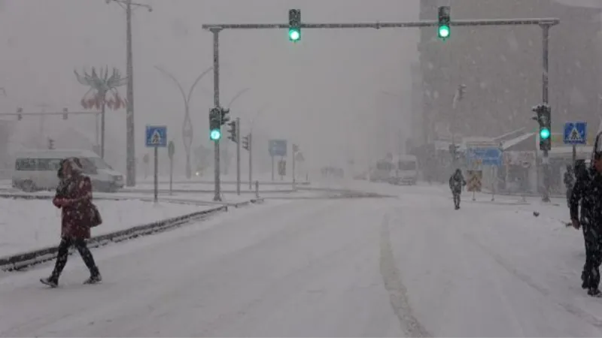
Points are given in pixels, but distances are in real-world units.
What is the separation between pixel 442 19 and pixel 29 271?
13.2 metres

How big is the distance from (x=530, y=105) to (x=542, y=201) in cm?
5514

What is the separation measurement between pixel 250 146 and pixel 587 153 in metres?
20.6

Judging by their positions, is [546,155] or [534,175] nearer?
[546,155]

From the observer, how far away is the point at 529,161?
42.0 metres

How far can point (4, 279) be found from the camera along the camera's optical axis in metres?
9.12

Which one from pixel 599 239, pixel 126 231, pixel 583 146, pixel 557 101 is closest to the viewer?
pixel 599 239

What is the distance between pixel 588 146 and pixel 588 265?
3632cm

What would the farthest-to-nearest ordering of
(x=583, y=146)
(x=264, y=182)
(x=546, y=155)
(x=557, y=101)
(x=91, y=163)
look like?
(x=557, y=101)
(x=264, y=182)
(x=583, y=146)
(x=91, y=163)
(x=546, y=155)

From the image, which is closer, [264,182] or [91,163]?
[91,163]

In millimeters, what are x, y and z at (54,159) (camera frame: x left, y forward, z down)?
(13453, 34781, -513)

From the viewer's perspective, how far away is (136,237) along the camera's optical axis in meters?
14.9

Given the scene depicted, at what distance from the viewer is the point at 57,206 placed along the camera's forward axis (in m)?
8.48

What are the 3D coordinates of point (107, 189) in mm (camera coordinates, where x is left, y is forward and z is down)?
(10112, 33250, 1080)

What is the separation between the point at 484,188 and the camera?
51438 millimetres

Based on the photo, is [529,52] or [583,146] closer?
[583,146]

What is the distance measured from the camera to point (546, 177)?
80.4ft

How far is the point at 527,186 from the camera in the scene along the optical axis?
44594mm

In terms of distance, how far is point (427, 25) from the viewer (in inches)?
747

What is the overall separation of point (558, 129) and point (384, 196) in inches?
1866

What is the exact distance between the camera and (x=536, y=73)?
78.7 metres

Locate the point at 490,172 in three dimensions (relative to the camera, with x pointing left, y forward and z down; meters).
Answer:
(-15.53, 52.28, 0.28)

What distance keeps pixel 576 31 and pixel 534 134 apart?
4230 centimetres
